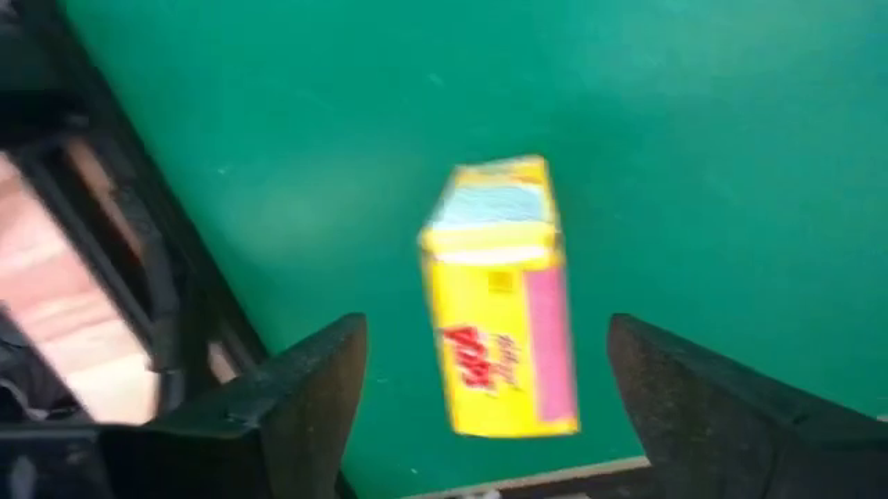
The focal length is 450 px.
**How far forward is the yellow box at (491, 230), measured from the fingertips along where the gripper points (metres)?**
0.029m

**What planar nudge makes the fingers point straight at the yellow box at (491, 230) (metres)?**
right 0.002m, up 0.017m

